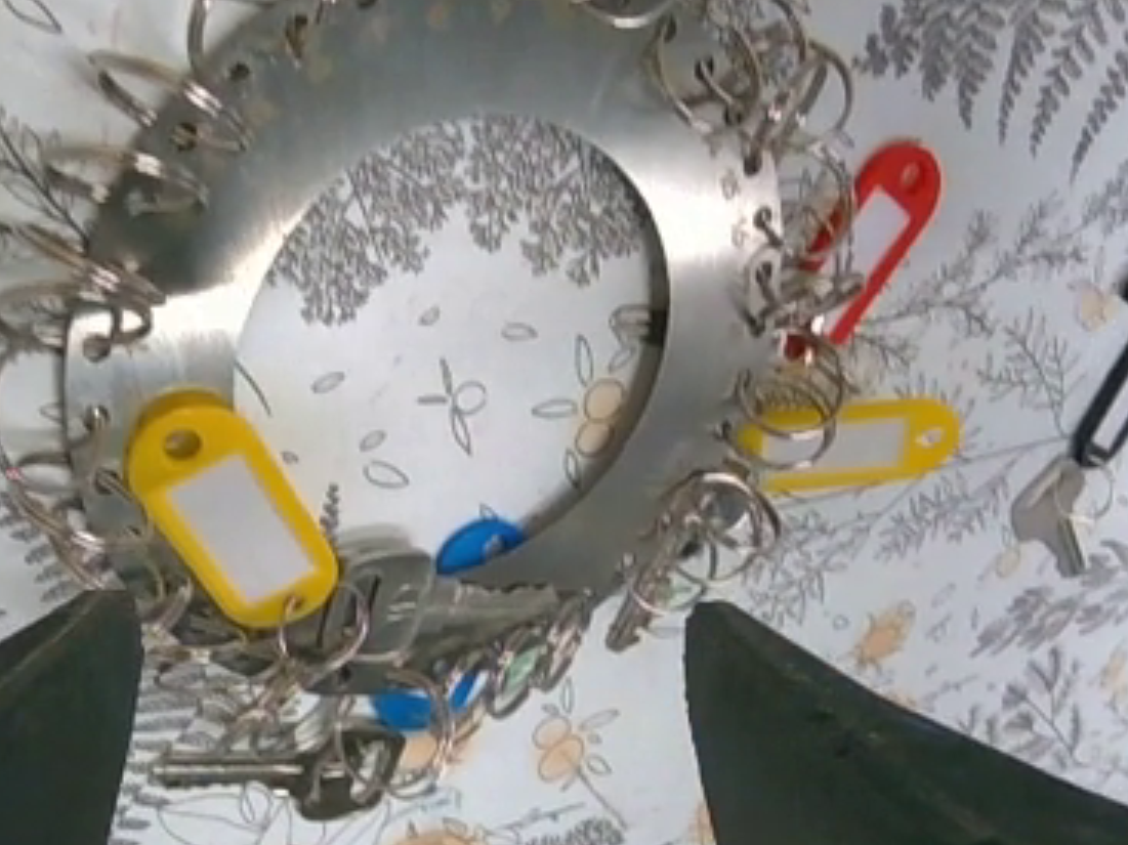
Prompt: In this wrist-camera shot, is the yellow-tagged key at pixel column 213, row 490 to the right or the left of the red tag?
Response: left

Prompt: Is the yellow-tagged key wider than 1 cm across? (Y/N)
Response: Y

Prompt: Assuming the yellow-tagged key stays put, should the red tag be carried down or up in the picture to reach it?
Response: down

